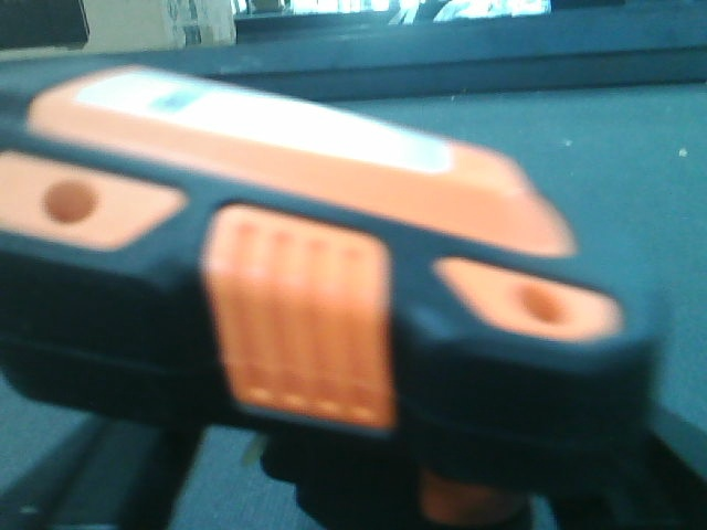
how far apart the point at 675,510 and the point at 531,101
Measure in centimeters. 64.6 centimeters
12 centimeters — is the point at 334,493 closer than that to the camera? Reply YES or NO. YES
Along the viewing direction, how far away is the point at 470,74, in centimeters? 69.2 centimeters
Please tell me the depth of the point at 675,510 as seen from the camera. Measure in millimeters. 70 millimeters
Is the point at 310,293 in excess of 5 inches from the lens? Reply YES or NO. NO
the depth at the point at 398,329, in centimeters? 5.7 centimeters
